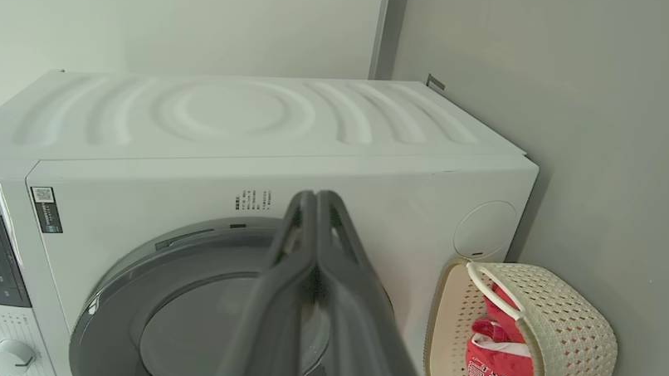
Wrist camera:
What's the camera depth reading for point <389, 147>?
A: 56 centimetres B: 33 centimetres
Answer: A
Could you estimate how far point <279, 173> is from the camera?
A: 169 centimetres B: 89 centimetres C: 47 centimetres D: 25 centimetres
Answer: C
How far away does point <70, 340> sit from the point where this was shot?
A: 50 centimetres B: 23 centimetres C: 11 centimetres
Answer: A
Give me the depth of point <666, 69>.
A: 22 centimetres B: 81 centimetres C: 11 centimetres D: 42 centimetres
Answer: D
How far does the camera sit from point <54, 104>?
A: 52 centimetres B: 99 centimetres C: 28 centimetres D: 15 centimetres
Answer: A
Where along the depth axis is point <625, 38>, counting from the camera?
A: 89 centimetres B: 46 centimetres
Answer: B
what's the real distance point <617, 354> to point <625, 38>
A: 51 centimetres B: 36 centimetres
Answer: B
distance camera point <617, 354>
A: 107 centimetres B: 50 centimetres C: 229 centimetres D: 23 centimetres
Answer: B
